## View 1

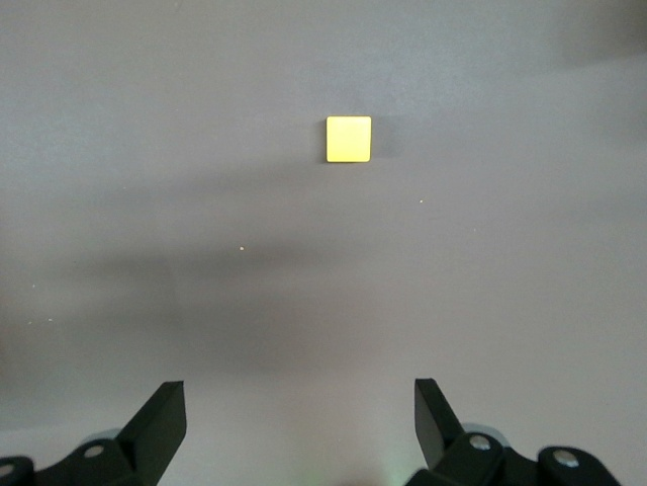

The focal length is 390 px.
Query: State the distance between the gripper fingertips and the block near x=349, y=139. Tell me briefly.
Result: Right now, the block near x=349, y=139 is 33.0cm from the gripper tips.
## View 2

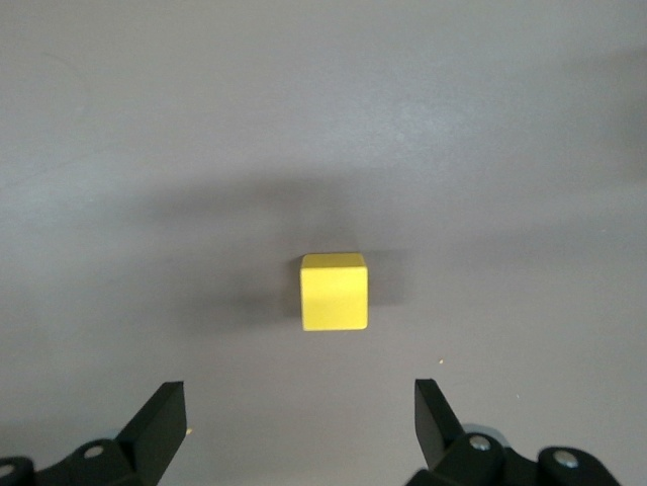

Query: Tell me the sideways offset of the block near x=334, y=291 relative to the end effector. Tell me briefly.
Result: The lateral move that lines the hand up with the block near x=334, y=291 is 1.8cm right.
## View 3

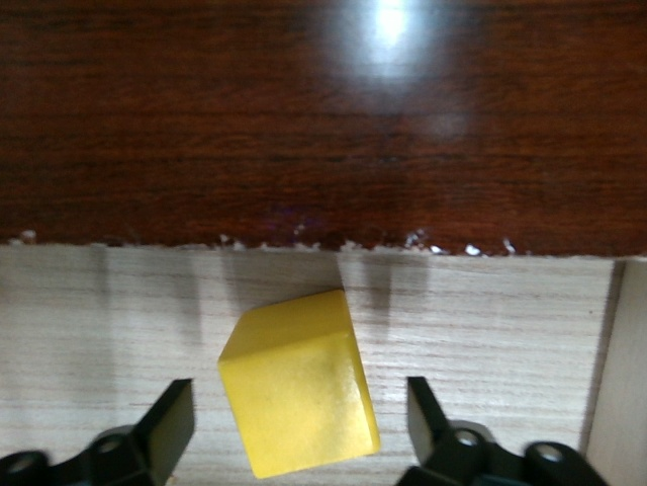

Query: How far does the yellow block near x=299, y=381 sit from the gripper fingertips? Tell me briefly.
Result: The gap from the gripper tips to the yellow block near x=299, y=381 is around 3.4cm.
